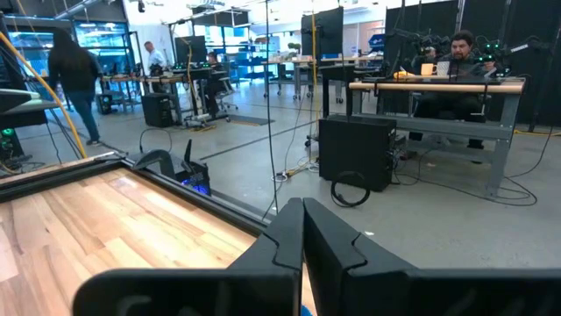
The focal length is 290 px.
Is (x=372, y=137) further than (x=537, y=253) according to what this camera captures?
Yes

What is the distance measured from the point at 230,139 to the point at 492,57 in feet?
9.984

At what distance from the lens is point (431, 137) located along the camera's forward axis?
2.945 m

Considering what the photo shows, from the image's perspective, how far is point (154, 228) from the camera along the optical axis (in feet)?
1.550

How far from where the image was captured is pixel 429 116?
2.559 meters

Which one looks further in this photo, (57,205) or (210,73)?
(210,73)

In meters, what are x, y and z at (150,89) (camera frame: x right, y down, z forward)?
(-2.429, -1.339, 5.366)

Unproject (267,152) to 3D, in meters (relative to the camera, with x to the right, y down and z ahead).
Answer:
(-0.123, -0.087, 3.435)

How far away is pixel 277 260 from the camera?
0.061 metres

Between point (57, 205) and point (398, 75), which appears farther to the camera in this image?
point (398, 75)

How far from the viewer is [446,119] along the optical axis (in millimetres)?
2415

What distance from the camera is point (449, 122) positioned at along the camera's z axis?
7.413 ft

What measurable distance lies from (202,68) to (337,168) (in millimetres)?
3029

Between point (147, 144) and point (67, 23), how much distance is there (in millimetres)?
3162

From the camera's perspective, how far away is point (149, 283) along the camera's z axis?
3.4 cm

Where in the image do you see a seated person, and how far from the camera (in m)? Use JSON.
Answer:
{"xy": [457, 53], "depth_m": 2.399}

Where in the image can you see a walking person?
(71, 79)

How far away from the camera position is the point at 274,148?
356.4cm

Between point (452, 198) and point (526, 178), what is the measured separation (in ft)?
2.997
